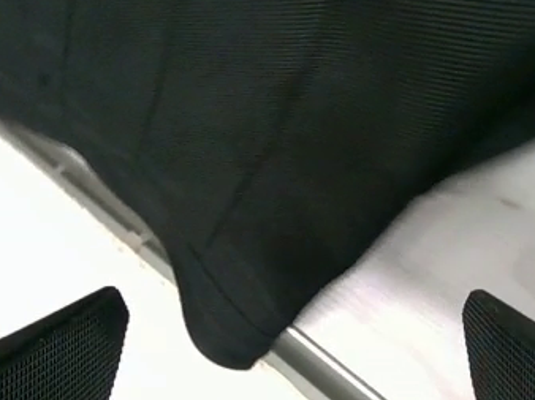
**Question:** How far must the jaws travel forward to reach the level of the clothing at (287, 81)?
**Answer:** 0.053 metres

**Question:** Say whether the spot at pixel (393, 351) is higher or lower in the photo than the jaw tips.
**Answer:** Lower

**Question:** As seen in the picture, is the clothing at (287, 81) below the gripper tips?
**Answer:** No

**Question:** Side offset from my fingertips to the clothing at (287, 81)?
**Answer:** Left 0.002 metres

